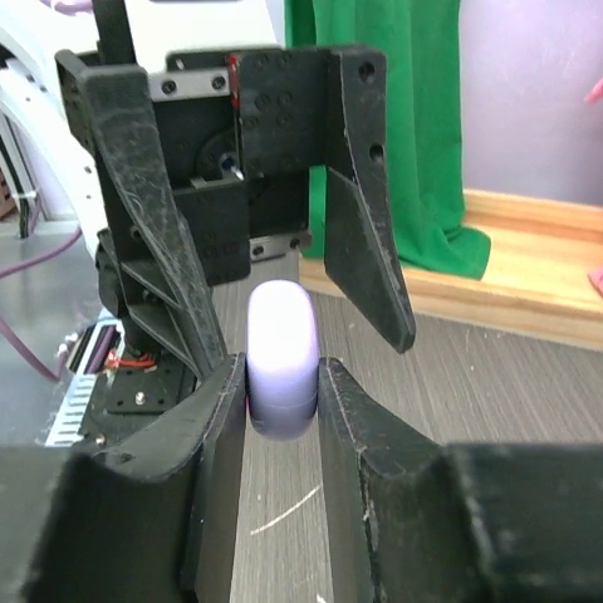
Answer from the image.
the lilac earbud at 280,327 width (real) (m) = 0.020
the lilac earbud at 280,327 max extent (m) = 0.046
